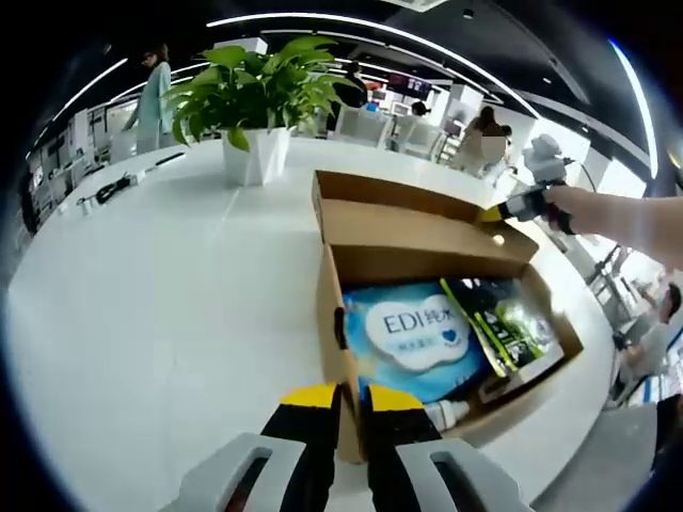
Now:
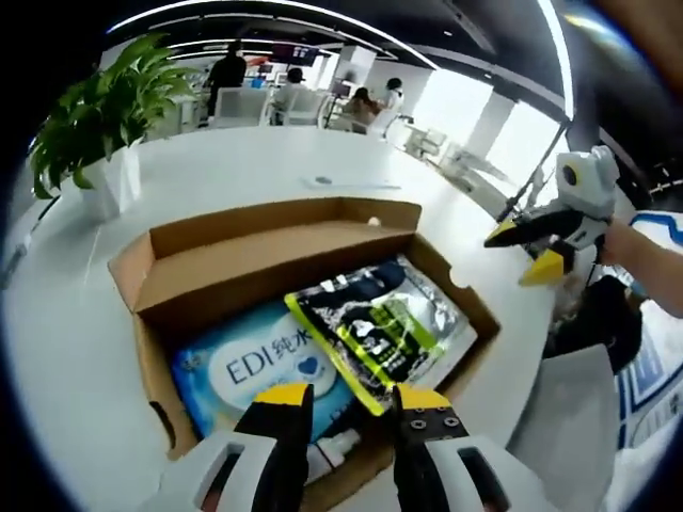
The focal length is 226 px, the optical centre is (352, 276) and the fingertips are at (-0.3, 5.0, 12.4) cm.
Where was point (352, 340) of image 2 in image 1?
[485, 324]
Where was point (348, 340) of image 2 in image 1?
[482, 323]
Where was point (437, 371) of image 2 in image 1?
[535, 367]
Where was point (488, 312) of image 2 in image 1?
[575, 334]
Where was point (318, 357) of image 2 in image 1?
[457, 331]
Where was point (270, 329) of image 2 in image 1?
[422, 300]
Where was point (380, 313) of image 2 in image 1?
[502, 312]
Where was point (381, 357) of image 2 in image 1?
[503, 341]
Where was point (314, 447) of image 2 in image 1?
[437, 405]
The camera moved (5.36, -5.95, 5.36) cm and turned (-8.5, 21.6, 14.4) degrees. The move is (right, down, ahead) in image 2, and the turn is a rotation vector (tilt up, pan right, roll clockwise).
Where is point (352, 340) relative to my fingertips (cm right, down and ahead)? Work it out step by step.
Same point in image 1: (485, 324)
Lens distortion: large, but it mostly cancels out here
Without the rotation = (485, 324) rotated by (8.5, -21.6, -14.4) degrees = (390, 266)
Disparity in y = 266 - 340 = -74 px
Pixels from centre = 266 - 276 = -10 px
Depth = (focal length * move down - pixels from centre * move ahead) / disparity = (226 * (-5.95) - (-10) * 5.36) / (-74) = (-1344.7 - (-53.6)) / (-74) = -1291.1 / (-74) = 17.4 cm
Right of the camera = (x - centre x) * depth / focal length = (352 - 352) * 17.4 / 226 = 0.0 cm
Down from the camera = (y - centre y) * depth / focal length = (340 - 276) * 17.4 / 226 = 4.9 cm
From the fingertips = (right, down, depth) - fingertips = (0.0, 4.9, 17.4) - (-0.3, 5.0, 12.4) = (0.3, -0.1, 5.0) cm
Between the fingers? no
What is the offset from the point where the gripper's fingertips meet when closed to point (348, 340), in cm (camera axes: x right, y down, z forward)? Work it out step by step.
Same point in image 1: (482, 323)
Lens distortion: large, but it mostly cancels out here
Without the rotation = (482, 323) rotated by (8.5, -21.6, -14.4) degrees = (387, 266)
Disparity in y = 266 - 340 = -74 px
Pixels from centre = 266 - 276 = -10 px
Depth = (focal length * move down - pixels from centre * move ahead) / disparity = (226 * (-5.95) - (-10) * 5.36) / (-74) = (-1344.7 - (-53.6)) / (-74) = -1291.1 / (-74) = 17.4 cm
Right of the camera ~ -0.3 cm
Down from the camera ~ 5.1 cm
From the fingertips = (right, down, depth) - fingertips = (-0.3, 5.1, 17.4) - (-0.3, 5.0, 12.4) = (0.0, 0.1, 5.0) cm
Between the fingers? no
